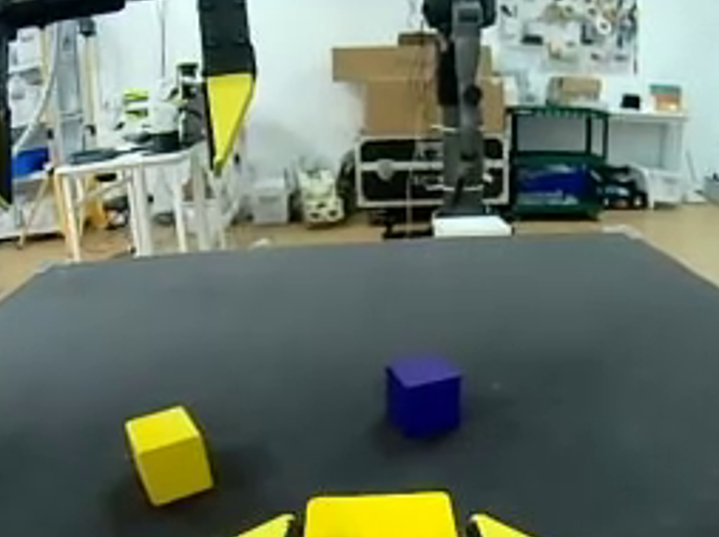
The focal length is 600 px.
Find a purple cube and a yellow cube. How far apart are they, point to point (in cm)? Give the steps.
Purple cube: pixel (422, 384), depth ≈ 29.2 cm
Yellow cube: pixel (169, 453), depth ≈ 24.6 cm
Difference in the image plane ≈ 11.6 cm
Depth difference = 29.2 - 24.6 = 4.6 cm
Straight-line distance = √(difference in the image plane² + depth difference²) = √(11.6² + 4.6²) = 12.5 cm
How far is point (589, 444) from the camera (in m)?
0.287
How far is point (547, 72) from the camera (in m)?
4.178
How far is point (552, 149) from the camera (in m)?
4.168
